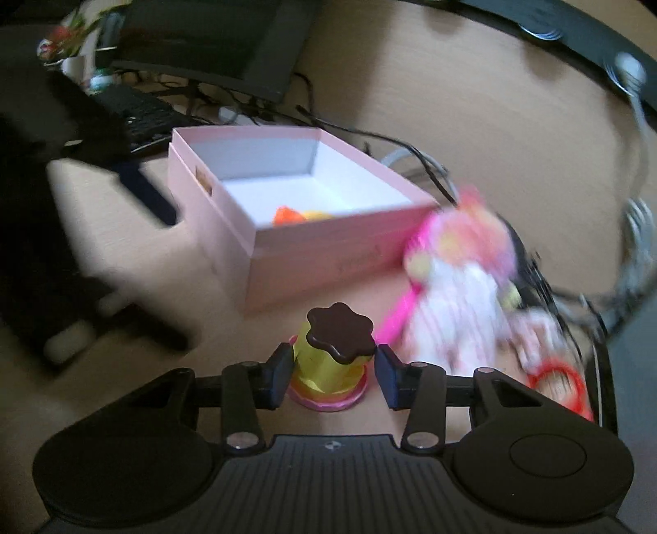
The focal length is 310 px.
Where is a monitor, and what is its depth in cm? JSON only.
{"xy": [214, 37], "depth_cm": 35.0}
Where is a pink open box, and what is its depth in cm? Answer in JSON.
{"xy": [328, 246], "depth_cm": 20.6}
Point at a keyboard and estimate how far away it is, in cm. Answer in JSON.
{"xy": [139, 110], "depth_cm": 35.6}
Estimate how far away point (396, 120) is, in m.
0.393
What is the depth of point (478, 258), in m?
0.211
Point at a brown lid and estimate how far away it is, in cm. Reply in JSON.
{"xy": [335, 353], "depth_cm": 12.4}
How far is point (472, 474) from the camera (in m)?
0.043
